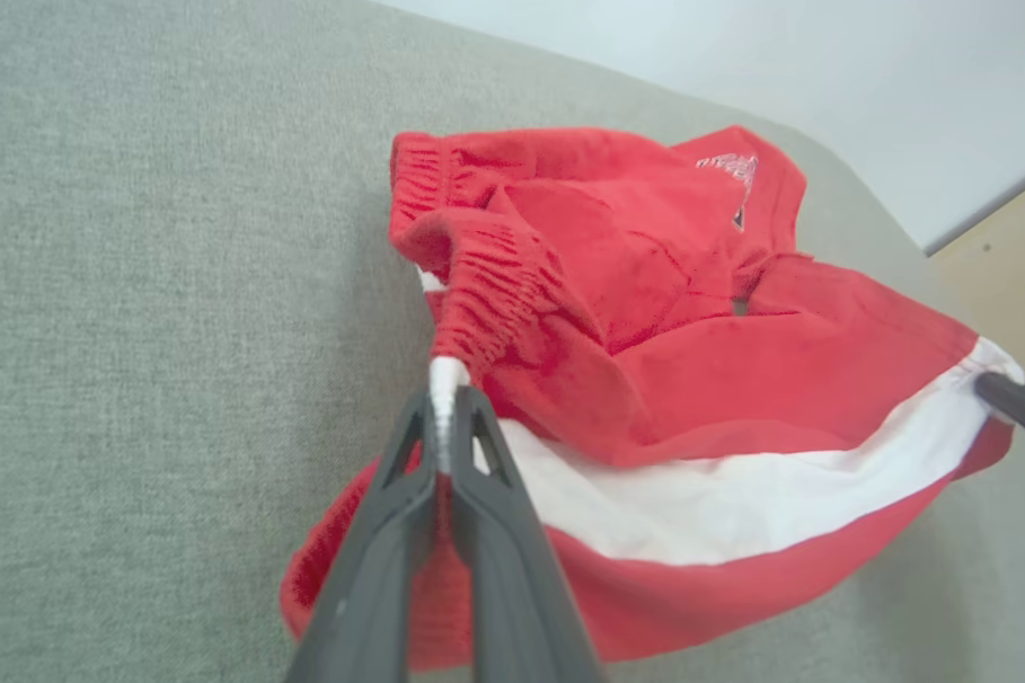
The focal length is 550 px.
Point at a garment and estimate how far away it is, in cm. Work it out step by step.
Position in the image: (638, 334)
Opposite edges: (595, 129), (846, 576)
Span in pixels = √((846 - 595)² + (576 - 129)²) = 513 px
Actual span ≈ 21.1 cm
Depth = focal length × actual span / span in pixels = 550 × 21.1 / 513 = 22.6 cm
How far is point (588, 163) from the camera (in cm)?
24.9
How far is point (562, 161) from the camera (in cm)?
23.5
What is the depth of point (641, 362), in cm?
21.3
